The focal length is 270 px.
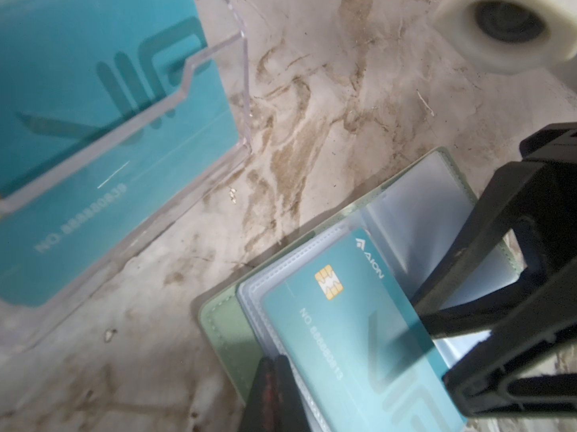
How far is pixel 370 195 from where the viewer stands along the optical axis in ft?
0.44

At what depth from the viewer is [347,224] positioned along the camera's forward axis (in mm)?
120

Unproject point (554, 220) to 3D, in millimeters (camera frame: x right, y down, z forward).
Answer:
(103, 2, 111)

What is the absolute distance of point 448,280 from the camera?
0.376 ft

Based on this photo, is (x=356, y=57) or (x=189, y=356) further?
(x=356, y=57)

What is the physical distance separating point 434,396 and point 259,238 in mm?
91

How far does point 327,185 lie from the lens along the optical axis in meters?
0.13

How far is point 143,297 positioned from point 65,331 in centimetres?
2.3

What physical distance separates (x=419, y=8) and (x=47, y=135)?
249 mm

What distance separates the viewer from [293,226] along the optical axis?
0.12 meters

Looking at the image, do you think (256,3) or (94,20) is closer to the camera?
(94,20)

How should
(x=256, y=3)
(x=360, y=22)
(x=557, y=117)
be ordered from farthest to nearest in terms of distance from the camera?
(x=557, y=117) → (x=360, y=22) → (x=256, y=3)

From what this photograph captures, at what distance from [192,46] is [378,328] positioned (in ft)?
0.37

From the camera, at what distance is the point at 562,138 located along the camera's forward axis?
117 millimetres

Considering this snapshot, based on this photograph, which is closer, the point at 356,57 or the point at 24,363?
the point at 24,363

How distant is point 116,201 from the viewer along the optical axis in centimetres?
7.9

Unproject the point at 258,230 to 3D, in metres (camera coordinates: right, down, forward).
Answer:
(-0.013, 0.006, 0.114)

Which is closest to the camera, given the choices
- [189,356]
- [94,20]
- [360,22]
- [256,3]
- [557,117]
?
[94,20]

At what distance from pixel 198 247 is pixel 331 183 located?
2.75 inches

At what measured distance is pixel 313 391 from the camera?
94 millimetres

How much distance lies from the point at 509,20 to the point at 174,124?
3.92 inches

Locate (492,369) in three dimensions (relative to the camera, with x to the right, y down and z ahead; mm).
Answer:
(60, 42, 83)

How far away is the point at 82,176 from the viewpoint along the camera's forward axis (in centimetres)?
6.9
